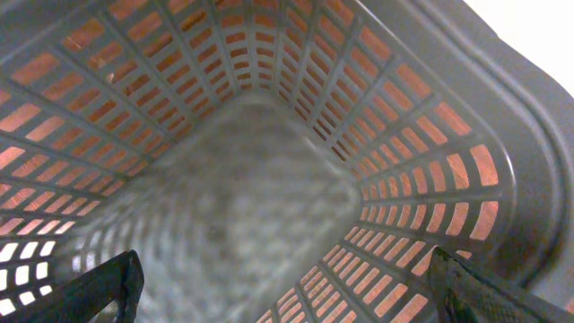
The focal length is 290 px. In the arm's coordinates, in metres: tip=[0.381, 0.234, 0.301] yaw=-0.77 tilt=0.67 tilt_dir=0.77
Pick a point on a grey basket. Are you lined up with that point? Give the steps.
Grey basket: pixel (435, 117)
Spot straight below the gripper: (279, 235)
Gap right in the image ≈ 0.100 m
Gap up in the image ≈ 0.083 m
Image right, in the arm's axes = (cos(yaw), sin(yaw)) = (cos(-0.77), sin(-0.77)) = (0.718, -0.696)
Image up, in the arm's axes = (-sin(yaw), cos(yaw)) = (0.696, 0.718)
Move = gap right × image right + gap up × image up = 0.100 × (0.718, -0.696) + 0.083 × (0.696, 0.718) = (0.130, -0.010) m
Target = tip + move = (0.381, 0.234) + (0.130, -0.010) = (0.511, 0.224) m
Length of the move = √(0.130² + (-0.010)²) = 0.130 m
Lined up (within 0.02 m)? 0.130 ≥ 0.02, so no
